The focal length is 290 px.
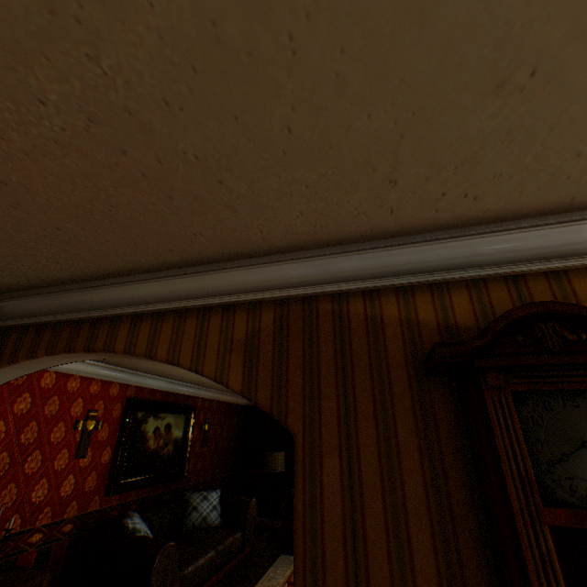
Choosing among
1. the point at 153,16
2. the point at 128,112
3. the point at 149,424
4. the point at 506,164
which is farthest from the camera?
the point at 149,424

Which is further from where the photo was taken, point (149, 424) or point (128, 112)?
point (149, 424)

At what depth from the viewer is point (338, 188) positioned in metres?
1.18

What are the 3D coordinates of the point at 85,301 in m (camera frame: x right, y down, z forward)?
(-1.40, 0.05, 1.98)

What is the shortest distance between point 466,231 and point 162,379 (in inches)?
227

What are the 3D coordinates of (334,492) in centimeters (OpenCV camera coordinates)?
(17, 82, 121)

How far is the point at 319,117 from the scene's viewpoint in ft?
2.98

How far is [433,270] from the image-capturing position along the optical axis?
1.43m

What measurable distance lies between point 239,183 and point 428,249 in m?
0.95

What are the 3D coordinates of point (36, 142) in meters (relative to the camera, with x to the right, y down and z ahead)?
(-0.88, -0.51, 1.00)

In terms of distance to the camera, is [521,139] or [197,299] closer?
[521,139]

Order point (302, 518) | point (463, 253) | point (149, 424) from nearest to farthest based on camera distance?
point (302, 518) < point (463, 253) < point (149, 424)

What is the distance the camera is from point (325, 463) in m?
1.26

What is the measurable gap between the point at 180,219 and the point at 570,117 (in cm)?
147

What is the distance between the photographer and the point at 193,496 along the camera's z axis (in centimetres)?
560

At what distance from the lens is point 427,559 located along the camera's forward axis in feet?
3.46

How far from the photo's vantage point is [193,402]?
6730 mm

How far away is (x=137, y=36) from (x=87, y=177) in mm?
612

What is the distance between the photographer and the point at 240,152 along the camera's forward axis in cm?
103

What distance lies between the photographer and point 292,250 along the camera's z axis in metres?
1.59

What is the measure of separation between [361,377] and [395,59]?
1.17m

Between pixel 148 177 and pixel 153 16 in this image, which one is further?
pixel 148 177

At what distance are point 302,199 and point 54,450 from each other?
186 inches
